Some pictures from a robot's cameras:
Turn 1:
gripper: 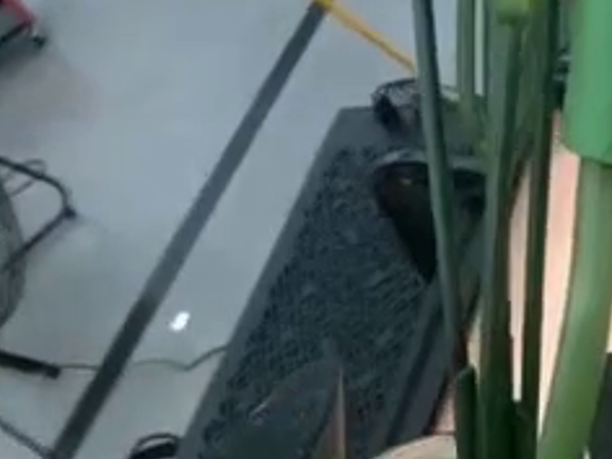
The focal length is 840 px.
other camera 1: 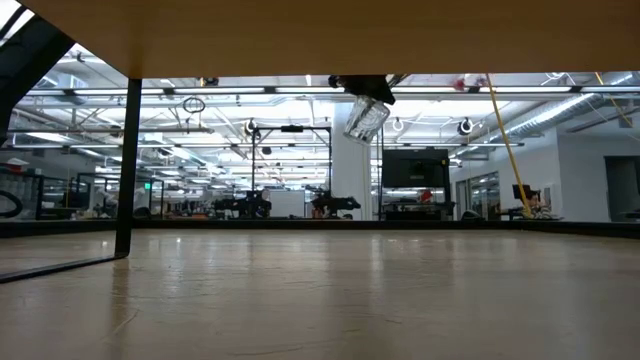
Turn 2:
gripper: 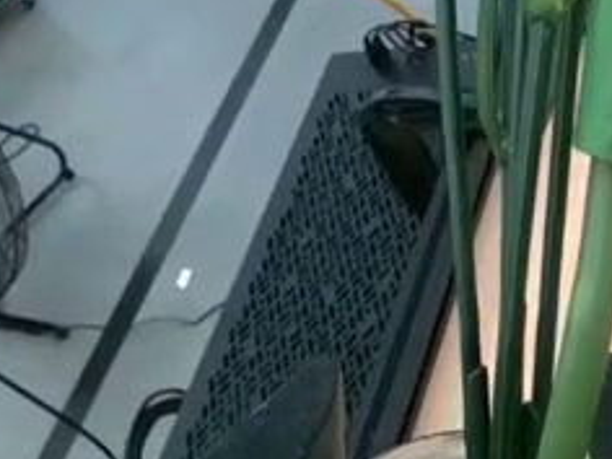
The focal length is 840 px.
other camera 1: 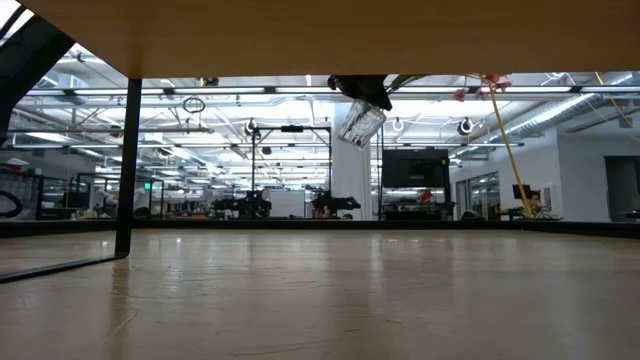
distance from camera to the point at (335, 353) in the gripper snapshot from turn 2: 0.8 m
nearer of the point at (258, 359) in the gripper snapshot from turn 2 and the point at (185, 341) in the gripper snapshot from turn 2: the point at (258, 359) in the gripper snapshot from turn 2
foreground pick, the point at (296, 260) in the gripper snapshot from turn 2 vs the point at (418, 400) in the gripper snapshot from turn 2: the point at (418, 400) in the gripper snapshot from turn 2
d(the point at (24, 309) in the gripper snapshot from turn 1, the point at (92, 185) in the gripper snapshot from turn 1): 0.4 m
